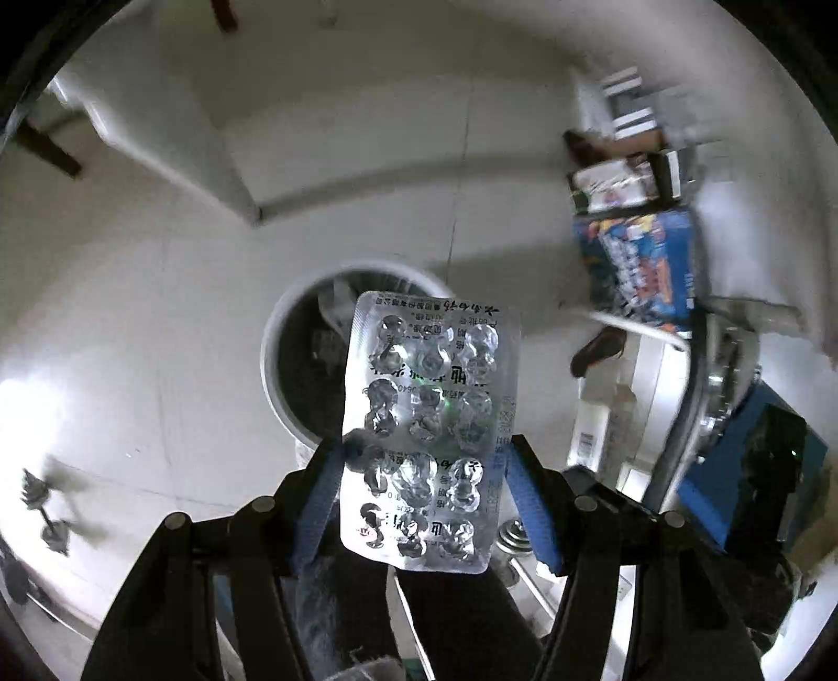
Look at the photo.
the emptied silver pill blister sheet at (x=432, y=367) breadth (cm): 6.5
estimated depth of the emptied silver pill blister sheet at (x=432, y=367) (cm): 12.3
